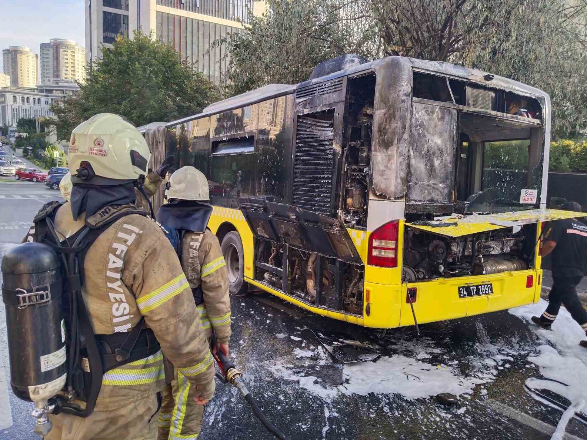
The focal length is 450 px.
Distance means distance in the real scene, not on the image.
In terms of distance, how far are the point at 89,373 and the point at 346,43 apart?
1039cm

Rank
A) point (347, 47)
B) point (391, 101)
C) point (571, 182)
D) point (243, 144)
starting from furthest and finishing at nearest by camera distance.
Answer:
point (347, 47)
point (571, 182)
point (243, 144)
point (391, 101)

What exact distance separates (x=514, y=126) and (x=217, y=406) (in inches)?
176

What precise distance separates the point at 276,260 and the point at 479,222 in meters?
2.63

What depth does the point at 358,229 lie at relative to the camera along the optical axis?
4359 millimetres

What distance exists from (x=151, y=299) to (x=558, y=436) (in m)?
3.11

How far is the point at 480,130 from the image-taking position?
5692 millimetres

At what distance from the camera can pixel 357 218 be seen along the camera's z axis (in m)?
4.42

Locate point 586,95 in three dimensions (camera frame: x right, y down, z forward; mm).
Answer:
(6365, -2704, 9740)

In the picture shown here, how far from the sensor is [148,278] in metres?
1.81

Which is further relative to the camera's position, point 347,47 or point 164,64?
point 164,64

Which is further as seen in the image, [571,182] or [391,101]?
[571,182]

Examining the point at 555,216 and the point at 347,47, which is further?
the point at 347,47

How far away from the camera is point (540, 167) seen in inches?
212

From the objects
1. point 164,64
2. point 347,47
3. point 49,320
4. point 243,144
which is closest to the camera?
point 49,320

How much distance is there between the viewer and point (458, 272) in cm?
476

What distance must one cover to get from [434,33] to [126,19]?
79087 mm

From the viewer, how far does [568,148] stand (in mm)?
10124

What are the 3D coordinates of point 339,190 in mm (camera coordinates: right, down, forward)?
(460, -303, 4523)

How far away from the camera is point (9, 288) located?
167 cm

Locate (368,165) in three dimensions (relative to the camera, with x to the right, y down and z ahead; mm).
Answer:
(731, -529, 4358)

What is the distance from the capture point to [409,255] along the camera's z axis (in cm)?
457

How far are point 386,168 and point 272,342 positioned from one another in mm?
2325
